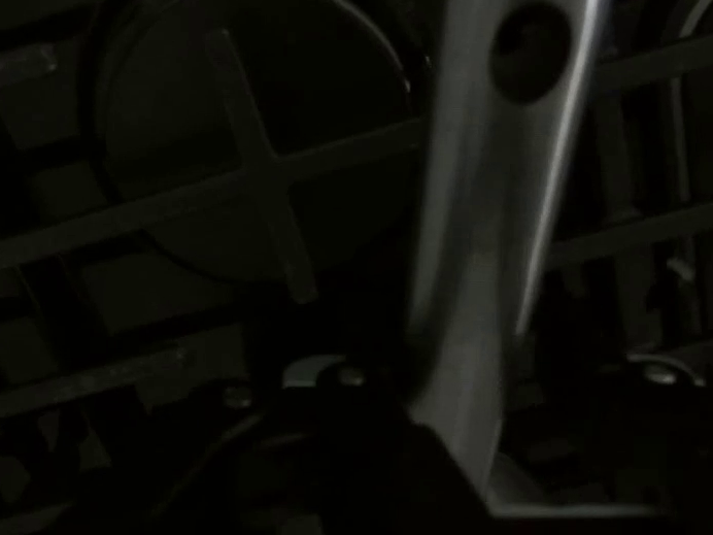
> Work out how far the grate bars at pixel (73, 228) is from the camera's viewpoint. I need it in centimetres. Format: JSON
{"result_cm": 22.2}
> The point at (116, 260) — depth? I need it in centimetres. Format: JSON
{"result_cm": 28.6}
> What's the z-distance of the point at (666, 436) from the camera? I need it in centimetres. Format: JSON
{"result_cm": 10.8}
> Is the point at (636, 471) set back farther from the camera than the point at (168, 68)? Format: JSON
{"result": false}
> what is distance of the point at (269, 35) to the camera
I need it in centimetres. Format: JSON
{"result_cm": 24.3}
